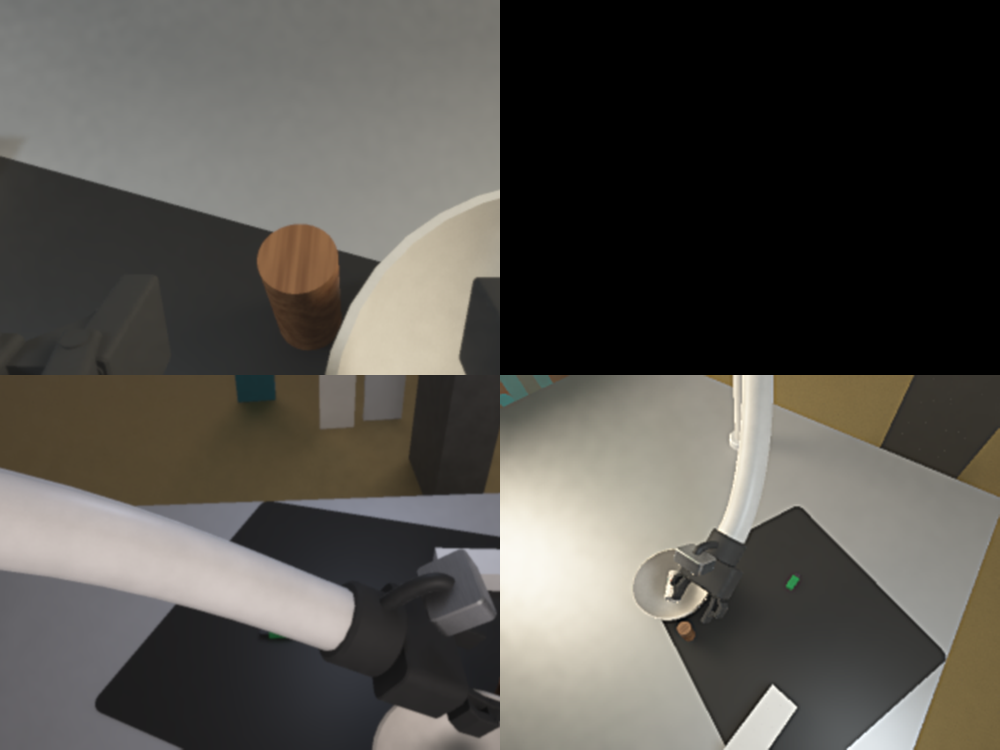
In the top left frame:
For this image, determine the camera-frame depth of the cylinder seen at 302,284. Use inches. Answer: It's roughly 5.1 inches from the lens.
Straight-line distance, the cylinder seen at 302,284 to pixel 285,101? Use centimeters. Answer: Approximately 15.1 centimeters.
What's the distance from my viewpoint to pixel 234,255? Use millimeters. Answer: The depth is 197 millimeters.
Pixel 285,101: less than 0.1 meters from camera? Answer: no
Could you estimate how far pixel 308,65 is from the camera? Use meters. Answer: Roughly 0.276 meters from the viewpoint.
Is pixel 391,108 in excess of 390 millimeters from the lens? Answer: no
